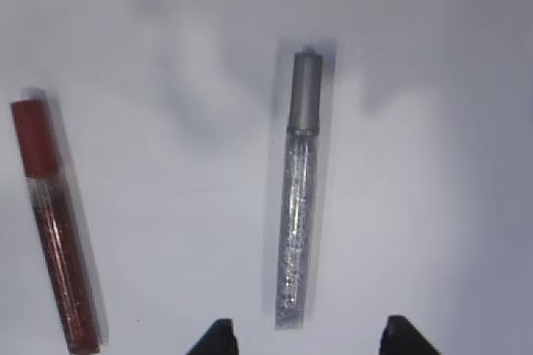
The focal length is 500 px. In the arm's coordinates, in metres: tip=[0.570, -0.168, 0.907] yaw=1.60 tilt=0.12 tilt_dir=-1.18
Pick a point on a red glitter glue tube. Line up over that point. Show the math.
Red glitter glue tube: at (48, 186)
Spot straight below the gripper: (331, 170)
Offset right in the image ≈ -0.126 m
Offset up in the image ≈ -0.009 m
Image right, in the arm's axes = (cos(yaw), sin(yaw)) = (cos(1.60), sin(1.60)) = (-0.029, 1.000)
Image up, in the arm's axes = (-sin(yaw), cos(yaw)) = (-1.000, -0.029)
Move = offset right · image right + offset up · image up = -0.126 · (-0.029, 1.000) + (-0.009) · (-1.000, -0.029) = (0.013, -0.126) m
Target = tip + move = (0.570, -0.168) + (0.013, -0.126) = (0.583, -0.294) m
Distance to move = √(0.013² + (-0.126)²) = 0.127 m
Lined up to begin with (within 0.02 m)? 0.127 ≥ 0.02, so no
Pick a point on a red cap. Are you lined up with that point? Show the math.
Red cap: at (30, 115)
Spot straight below the gripper: (331, 170)
Offset right in the image ≈ -0.127 m
Offset up in the image ≈ 0.022 m
Image right, in the arm's axes = (cos(yaw), sin(yaw)) = (cos(1.60), sin(1.60)) = (-0.029, 1.000)
Image up, in the arm's axes = (-sin(yaw), cos(yaw)) = (-1.000, -0.029)
Move = offset right · image right + offset up · image up = -0.127 · (-0.029, 1.000) + 0.022 · (-1.000, -0.029) = (-0.018, -0.128) m
Target = tip + move = (0.570, -0.168) + (-0.018, -0.128) = (0.552, -0.296) m
Distance to move = √((-0.018)² + (-0.128)²) = 0.129 m
Lined up (within 0.02 m)? 0.129 ≥ 0.02, so no
